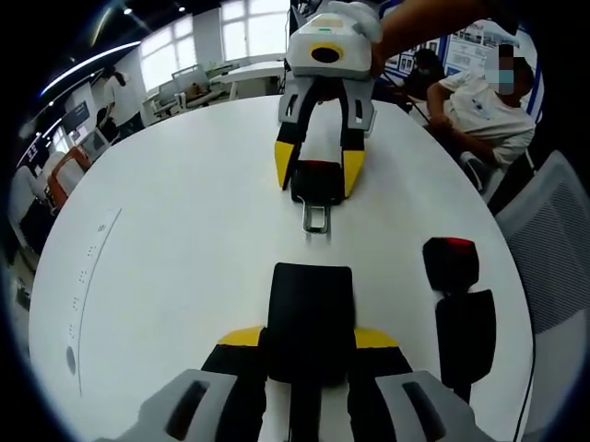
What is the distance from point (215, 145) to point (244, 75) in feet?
6.262

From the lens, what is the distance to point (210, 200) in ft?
0.642

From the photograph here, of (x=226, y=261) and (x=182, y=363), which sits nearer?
(x=182, y=363)

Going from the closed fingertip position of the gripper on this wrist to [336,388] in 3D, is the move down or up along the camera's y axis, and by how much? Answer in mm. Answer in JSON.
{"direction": "down", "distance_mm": 39}

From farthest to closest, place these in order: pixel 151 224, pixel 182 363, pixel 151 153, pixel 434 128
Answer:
pixel 434 128 → pixel 151 153 → pixel 151 224 → pixel 182 363

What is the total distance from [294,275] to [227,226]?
0.097 metres

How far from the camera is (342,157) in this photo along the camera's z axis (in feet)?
0.594

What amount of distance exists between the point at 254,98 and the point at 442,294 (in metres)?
0.607

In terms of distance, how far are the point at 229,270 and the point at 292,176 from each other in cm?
10.7

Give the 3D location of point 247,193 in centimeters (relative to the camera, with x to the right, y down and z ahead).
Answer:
(-6.0, -4.6, 20.1)

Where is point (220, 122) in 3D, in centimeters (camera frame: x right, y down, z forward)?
(-17.6, -24.4, 33.9)

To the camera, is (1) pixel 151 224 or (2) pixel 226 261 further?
(1) pixel 151 224

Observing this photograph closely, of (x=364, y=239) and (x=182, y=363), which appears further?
(x=364, y=239)

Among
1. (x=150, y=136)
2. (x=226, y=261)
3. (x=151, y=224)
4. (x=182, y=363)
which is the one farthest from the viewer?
(x=150, y=136)

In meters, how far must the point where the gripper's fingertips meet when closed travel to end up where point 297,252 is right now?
0.064

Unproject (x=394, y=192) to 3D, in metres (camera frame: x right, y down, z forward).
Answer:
(0.105, -0.051, 0.206)

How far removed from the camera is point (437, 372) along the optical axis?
0.096m

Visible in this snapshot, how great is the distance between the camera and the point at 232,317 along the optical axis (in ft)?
0.417

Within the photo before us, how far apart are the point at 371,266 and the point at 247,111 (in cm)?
42.6

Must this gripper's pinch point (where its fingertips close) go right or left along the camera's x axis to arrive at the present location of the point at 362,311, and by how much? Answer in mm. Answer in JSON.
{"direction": "right", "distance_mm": 40}

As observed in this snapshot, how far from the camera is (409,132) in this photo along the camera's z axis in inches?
12.96

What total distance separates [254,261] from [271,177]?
0.354ft

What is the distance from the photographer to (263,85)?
222.5cm

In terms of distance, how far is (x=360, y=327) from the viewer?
124mm

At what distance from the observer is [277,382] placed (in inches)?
3.97

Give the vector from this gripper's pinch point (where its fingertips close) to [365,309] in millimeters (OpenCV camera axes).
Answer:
(42, -6, 16)

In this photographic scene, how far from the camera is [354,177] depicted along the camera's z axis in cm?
18.2
